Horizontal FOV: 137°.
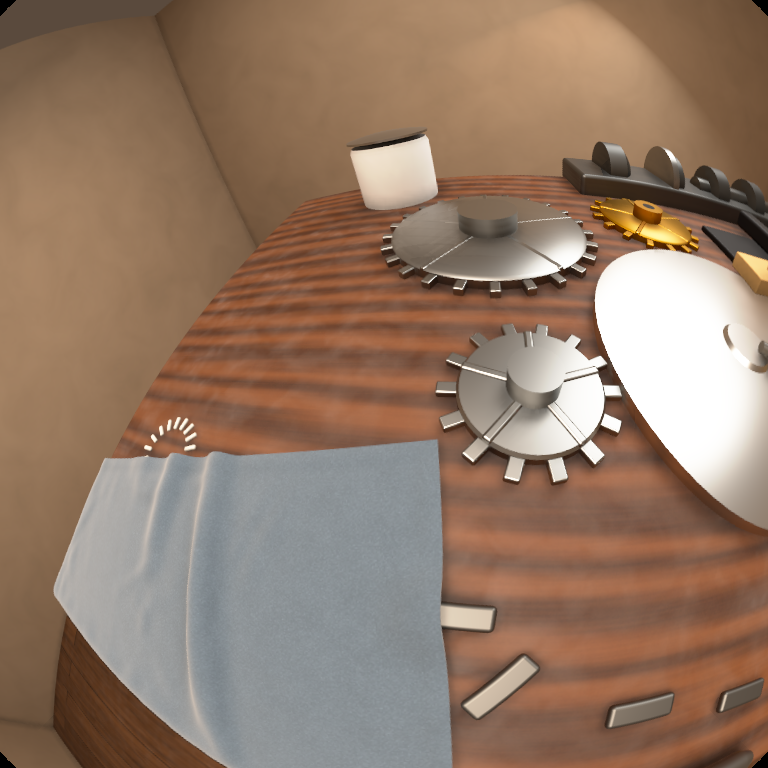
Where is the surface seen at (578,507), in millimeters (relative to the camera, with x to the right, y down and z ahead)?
(146, 93, 198)

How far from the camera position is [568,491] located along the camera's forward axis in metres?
0.208

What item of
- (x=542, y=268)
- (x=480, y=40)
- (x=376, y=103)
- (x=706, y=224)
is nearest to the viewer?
(x=542, y=268)

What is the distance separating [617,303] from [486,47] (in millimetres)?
2054

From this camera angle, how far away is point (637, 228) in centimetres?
38.6

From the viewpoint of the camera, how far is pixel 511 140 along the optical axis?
152.9cm

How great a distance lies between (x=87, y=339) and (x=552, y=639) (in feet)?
6.941

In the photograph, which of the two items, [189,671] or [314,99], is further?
[314,99]

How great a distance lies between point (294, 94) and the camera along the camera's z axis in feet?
4.874

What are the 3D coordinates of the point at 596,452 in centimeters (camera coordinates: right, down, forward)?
(16.8, 5.4, 21.2)

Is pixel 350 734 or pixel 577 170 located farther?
pixel 577 170

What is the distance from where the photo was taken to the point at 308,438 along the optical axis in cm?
29.7

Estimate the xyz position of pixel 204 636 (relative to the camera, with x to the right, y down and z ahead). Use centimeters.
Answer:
(-14.5, 20.4, 17.3)

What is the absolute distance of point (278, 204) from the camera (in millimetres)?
2244

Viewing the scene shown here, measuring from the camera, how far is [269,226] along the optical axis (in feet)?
7.968

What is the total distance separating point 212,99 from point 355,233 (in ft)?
7.890

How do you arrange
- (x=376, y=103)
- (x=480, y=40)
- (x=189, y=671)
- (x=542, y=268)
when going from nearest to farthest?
(x=189, y=671) < (x=542, y=268) < (x=480, y=40) < (x=376, y=103)

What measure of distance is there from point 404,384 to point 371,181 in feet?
1.660

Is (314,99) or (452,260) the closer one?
(452,260)

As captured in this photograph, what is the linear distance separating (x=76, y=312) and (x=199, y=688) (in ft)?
6.356

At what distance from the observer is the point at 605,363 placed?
0.259m

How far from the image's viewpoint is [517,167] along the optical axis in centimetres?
166.8

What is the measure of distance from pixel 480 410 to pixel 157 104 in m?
2.806
